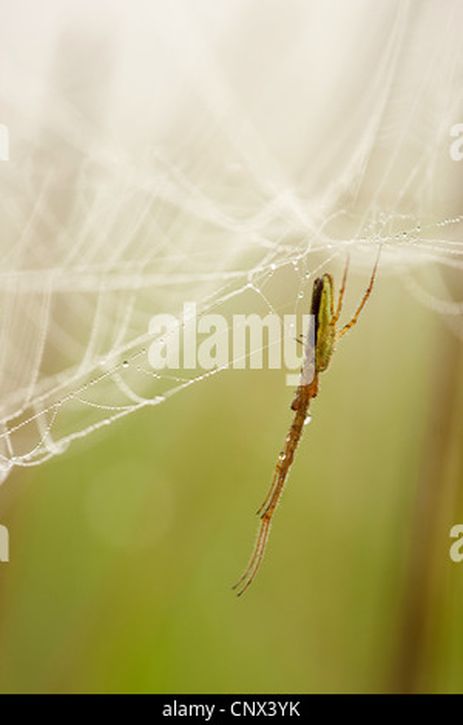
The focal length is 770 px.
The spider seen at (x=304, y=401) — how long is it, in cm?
I'd guess 2.4 centimetres.
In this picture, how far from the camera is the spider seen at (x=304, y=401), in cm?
I'd estimate 5.6 centimetres.
